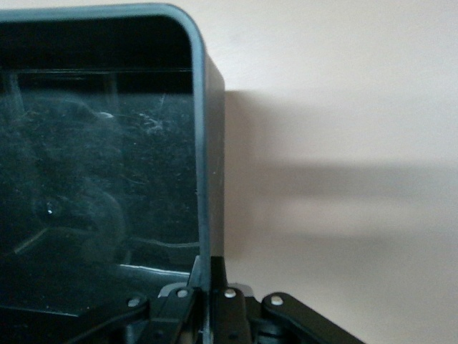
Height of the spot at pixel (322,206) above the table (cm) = 0.0
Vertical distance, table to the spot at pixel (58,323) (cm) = 6.9
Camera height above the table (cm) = 25.4
